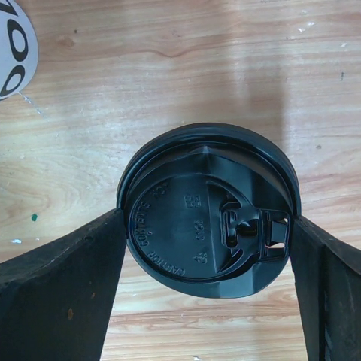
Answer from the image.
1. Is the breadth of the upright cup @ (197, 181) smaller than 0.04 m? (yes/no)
no
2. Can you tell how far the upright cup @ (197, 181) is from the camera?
about 13.3 cm
